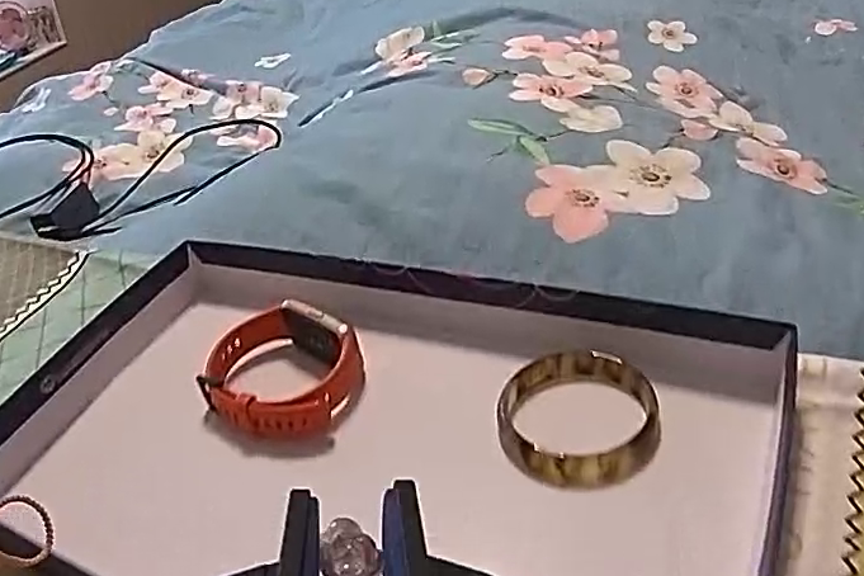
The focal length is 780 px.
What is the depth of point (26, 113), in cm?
109.9
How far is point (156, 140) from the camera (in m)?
0.91
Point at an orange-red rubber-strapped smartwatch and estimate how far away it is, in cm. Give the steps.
Location: (315, 333)
Edges: (237, 429), (329, 316)
Apparent span = √((329 - 237)² + (429 - 316)²) = 146 px
Physical span ≈ 6.3 cm
Distance from the camera = focal length · physical span / apparent span = 780 · 6.3 / 146 = 33.7 cm
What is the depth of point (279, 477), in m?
0.30
